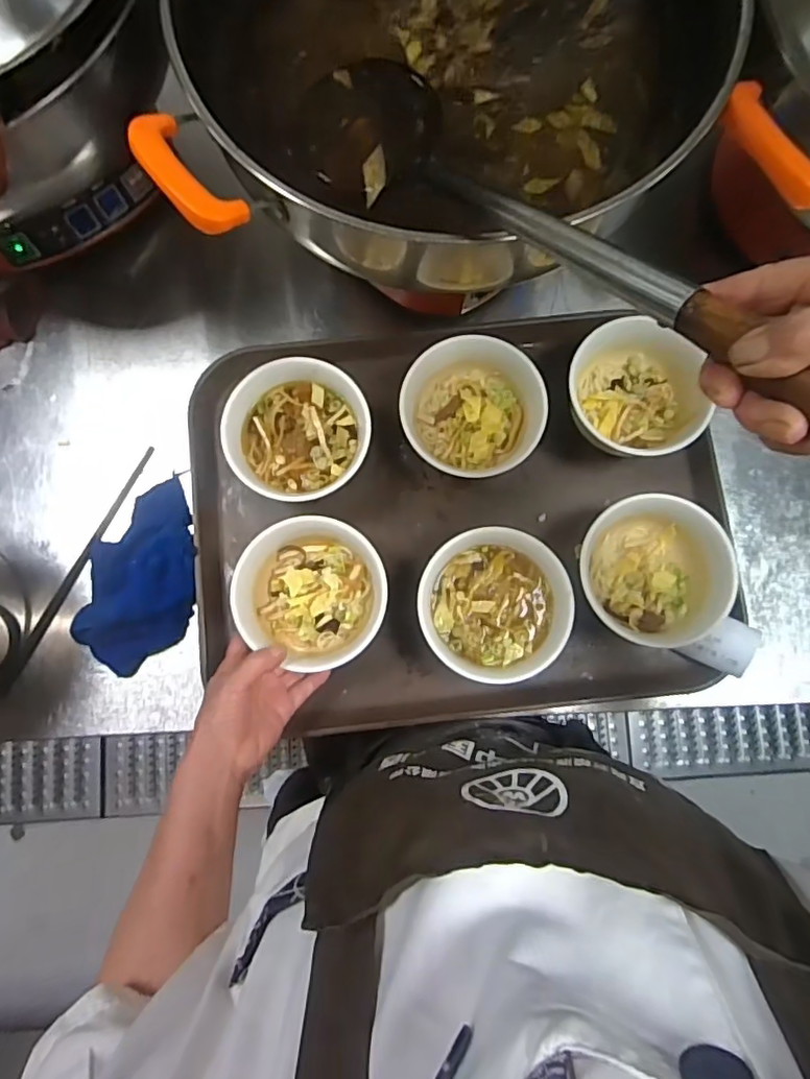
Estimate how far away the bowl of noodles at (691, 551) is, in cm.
52.6
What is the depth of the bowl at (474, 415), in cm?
54.7
